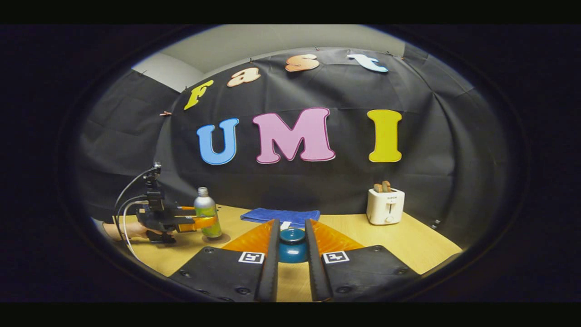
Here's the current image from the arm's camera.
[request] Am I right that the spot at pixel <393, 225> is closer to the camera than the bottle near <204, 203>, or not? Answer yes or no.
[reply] no
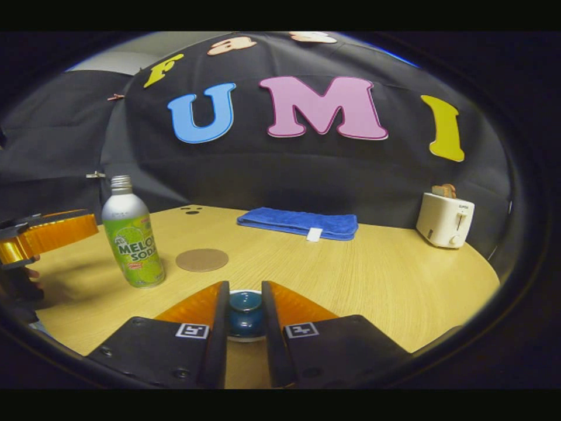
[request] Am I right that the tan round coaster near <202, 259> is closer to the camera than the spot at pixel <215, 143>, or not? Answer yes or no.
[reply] yes
